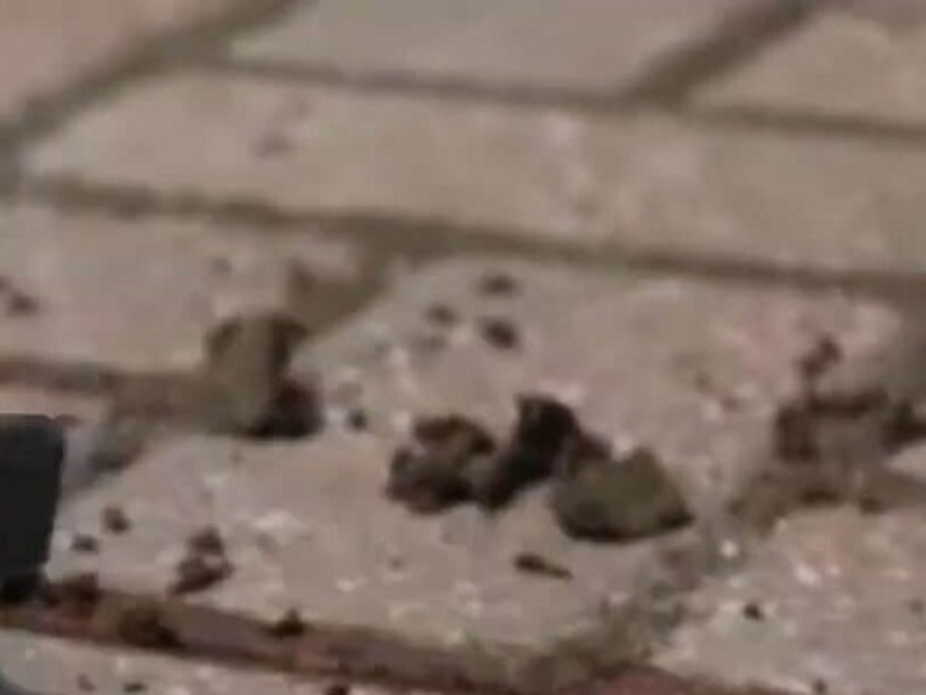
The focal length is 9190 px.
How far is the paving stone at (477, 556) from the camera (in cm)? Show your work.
Opposite edges: (48, 593), (907, 318)
Real size ≈ 14.1 cm
Size in pixels = √((907 - 48)² + (593 - 318)²) = 902 px
Distance from the camera = focal length × real size / size in pixels = 9190 × 14.1 / 902 = 143.7 cm
